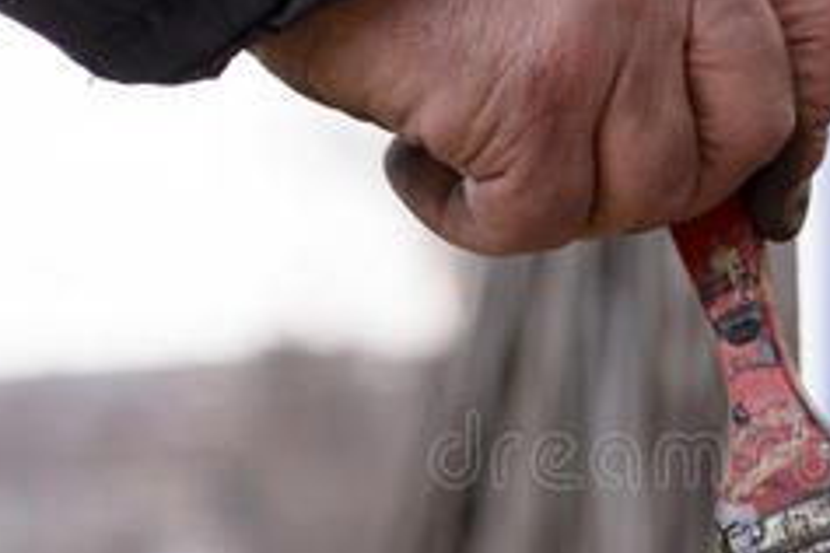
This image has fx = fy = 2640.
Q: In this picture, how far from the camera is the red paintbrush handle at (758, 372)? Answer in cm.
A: From the lens, the red paintbrush handle at (758, 372) is about 61.4 centimetres away.
